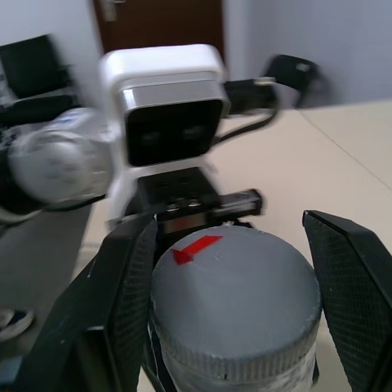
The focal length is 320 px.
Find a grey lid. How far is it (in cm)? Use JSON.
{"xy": [232, 302], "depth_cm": 8.5}
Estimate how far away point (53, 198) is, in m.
0.24
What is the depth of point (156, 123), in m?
0.13
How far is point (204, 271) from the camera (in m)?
0.09
